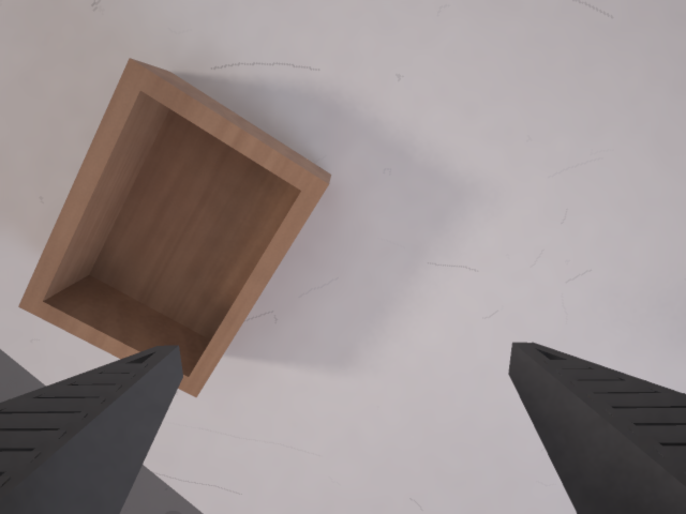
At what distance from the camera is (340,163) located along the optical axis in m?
0.176

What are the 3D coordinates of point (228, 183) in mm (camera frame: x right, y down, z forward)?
(-47, -31, 176)

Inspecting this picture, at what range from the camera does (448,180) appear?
178mm

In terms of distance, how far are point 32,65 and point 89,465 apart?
168 mm

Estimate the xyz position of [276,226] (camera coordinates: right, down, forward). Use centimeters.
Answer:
(-2.9, -1.3, 18.1)

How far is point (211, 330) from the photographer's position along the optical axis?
0.640 feet

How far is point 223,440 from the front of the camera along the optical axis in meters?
0.217

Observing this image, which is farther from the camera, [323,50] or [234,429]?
[234,429]

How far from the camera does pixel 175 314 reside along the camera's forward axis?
19.3 centimetres

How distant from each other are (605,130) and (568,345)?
0.322ft

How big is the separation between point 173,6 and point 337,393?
180 mm

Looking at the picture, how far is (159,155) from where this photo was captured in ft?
0.565

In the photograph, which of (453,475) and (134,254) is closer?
(134,254)

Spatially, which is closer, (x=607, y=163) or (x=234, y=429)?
(x=607, y=163)

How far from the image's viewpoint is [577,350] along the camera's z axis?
202mm

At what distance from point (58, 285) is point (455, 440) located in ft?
0.638

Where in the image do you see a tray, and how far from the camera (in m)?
(172, 225), 0.181 m

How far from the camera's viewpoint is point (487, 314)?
0.196 m
